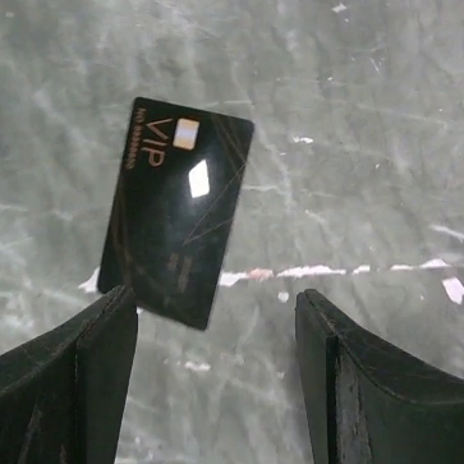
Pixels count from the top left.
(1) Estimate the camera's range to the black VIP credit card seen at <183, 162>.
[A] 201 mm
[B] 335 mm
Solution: [A] 201 mm
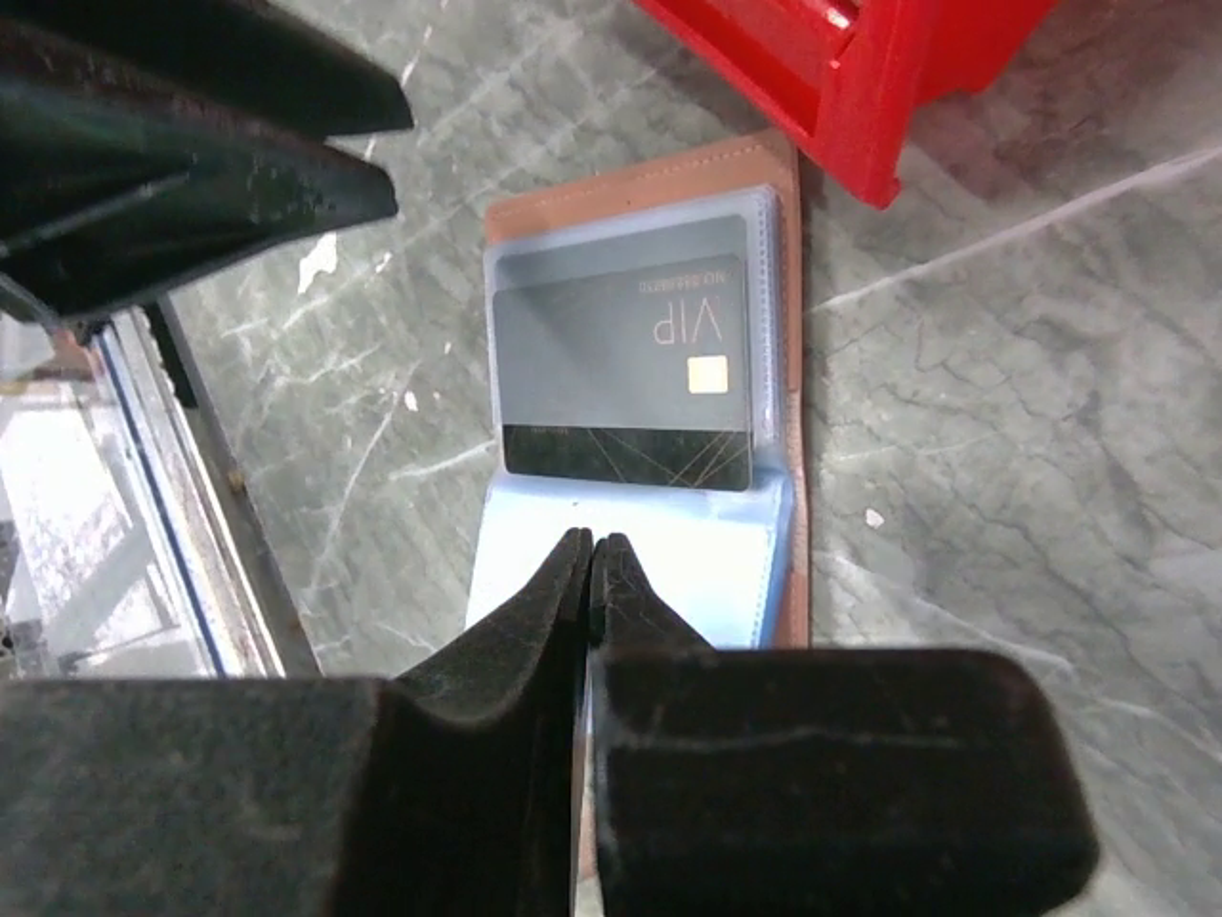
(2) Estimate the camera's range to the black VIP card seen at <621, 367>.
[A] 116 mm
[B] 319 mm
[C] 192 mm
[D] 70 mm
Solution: [C] 192 mm
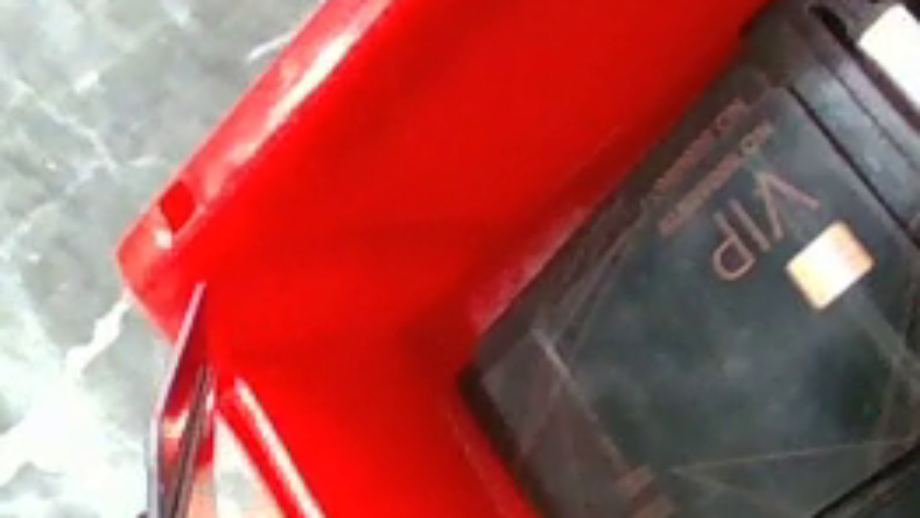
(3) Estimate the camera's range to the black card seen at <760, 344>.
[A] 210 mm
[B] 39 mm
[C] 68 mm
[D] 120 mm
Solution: [A] 210 mm
